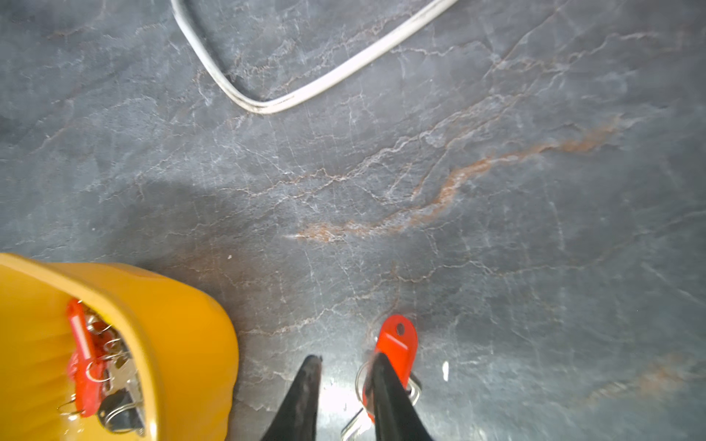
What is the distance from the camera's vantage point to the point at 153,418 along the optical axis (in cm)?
9.3

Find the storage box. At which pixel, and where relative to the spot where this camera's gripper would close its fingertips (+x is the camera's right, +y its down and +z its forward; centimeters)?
(184, 324), offset (-8.2, -0.1, 2.9)

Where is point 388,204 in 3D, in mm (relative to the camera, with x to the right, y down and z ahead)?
(24, -8, 140)

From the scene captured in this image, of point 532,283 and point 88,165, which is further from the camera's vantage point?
point 88,165

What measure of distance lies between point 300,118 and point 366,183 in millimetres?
60

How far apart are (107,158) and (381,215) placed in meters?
0.233

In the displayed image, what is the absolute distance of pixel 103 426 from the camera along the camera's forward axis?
171mm

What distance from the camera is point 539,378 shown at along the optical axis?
11.5 centimetres

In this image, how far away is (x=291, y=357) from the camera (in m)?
0.150

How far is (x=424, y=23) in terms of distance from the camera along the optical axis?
5.44 inches

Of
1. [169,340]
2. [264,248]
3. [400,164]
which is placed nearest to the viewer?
[169,340]

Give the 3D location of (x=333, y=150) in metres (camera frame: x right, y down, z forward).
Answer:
(-0.007, -0.039, 0.151)

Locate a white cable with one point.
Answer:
(267, 105)

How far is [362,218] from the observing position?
0.144m

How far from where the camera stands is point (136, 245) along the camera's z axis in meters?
0.190

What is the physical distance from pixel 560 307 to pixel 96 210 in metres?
0.324

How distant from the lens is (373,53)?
0.476ft

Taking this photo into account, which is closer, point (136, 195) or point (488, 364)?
point (488, 364)

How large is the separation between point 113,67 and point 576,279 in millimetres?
353
